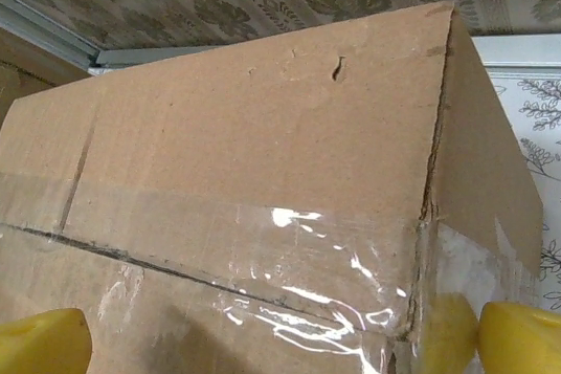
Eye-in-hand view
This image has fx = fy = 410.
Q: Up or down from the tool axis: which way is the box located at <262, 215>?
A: up
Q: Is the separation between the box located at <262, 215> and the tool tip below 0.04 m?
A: yes
